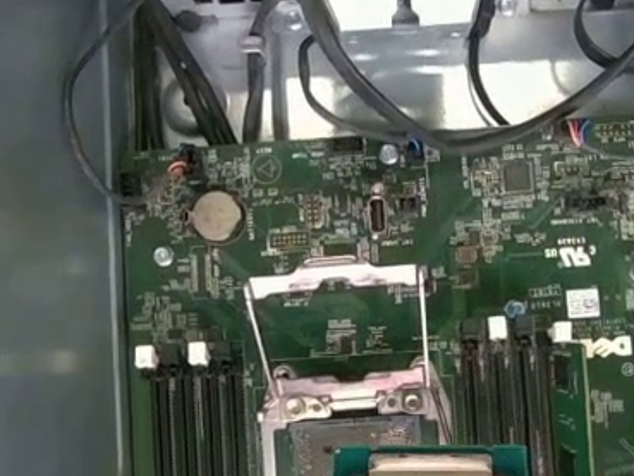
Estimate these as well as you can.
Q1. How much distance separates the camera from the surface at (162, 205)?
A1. 29.0 cm

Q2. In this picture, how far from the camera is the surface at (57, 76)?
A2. 25.2 cm

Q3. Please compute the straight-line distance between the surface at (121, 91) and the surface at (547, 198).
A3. 18.4 cm

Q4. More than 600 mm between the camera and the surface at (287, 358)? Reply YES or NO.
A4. NO

